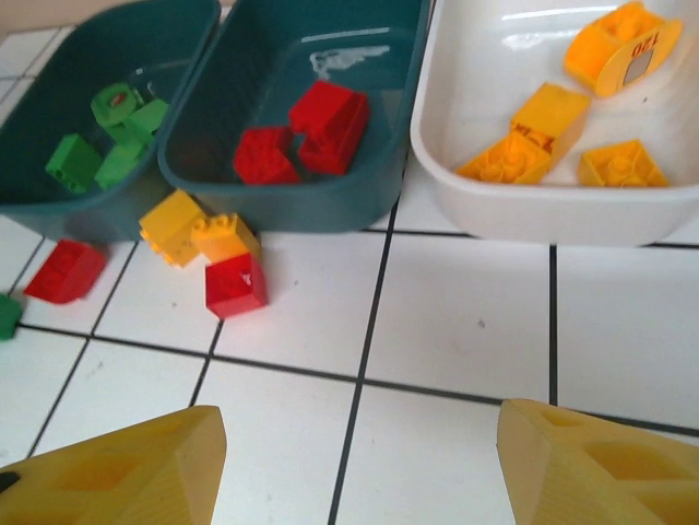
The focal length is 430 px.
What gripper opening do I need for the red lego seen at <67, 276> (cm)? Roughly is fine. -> 4
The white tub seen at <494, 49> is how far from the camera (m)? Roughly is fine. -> 0.34
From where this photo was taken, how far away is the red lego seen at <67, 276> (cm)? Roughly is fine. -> 30
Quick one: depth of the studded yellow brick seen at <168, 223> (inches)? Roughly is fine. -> 12
